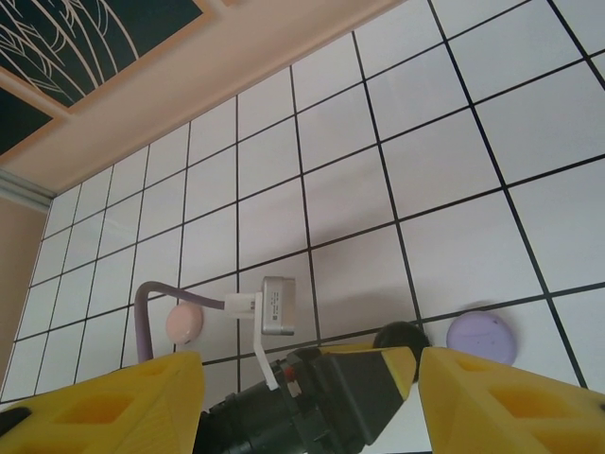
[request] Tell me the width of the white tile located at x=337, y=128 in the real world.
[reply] approx. 9.2 cm
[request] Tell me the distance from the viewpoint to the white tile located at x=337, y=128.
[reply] approx. 45.8 cm
